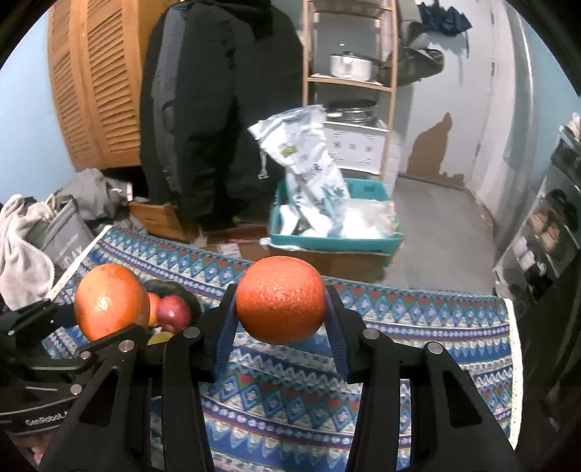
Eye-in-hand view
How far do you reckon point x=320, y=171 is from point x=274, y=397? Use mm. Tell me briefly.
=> About 563 millimeters apart.
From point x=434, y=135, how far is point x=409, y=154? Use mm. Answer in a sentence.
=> It's about 253 millimeters.
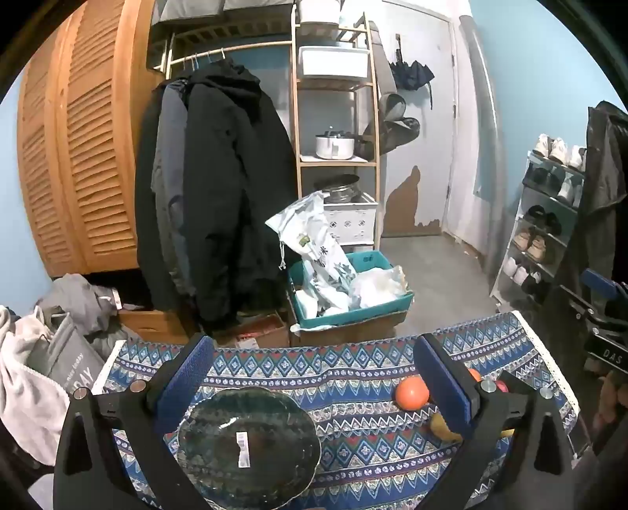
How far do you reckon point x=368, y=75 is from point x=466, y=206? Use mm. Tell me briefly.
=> About 1432 millimeters apart.
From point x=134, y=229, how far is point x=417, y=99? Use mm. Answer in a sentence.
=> It's about 1812 millimeters.
